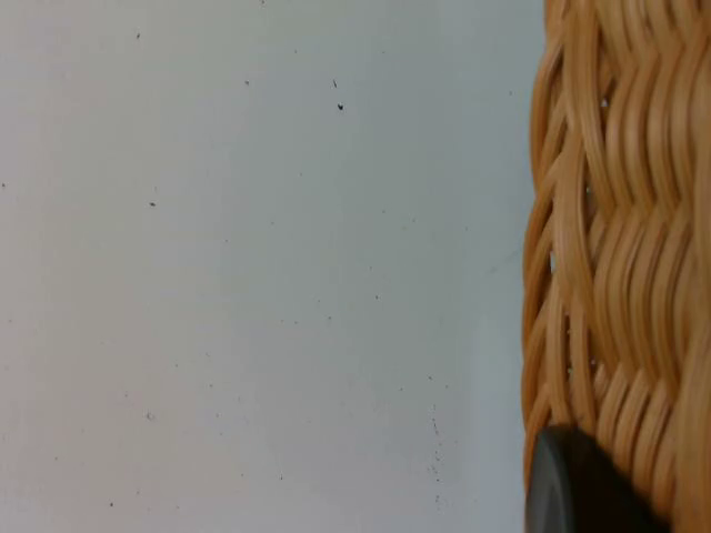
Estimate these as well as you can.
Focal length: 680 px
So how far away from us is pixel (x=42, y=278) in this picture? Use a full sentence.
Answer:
The range from the camera to pixel (x=42, y=278) is 0.253m.
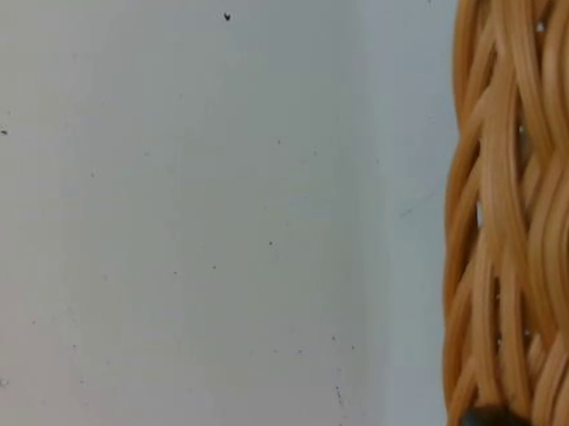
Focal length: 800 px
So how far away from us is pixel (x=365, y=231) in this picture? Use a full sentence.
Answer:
The range from the camera to pixel (x=365, y=231) is 0.343m.
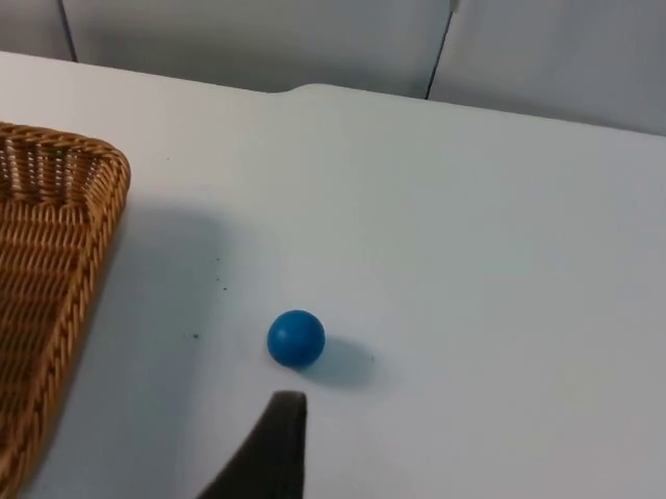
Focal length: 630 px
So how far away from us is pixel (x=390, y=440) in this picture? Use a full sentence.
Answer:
The range from the camera to pixel (x=390, y=440) is 0.459m.
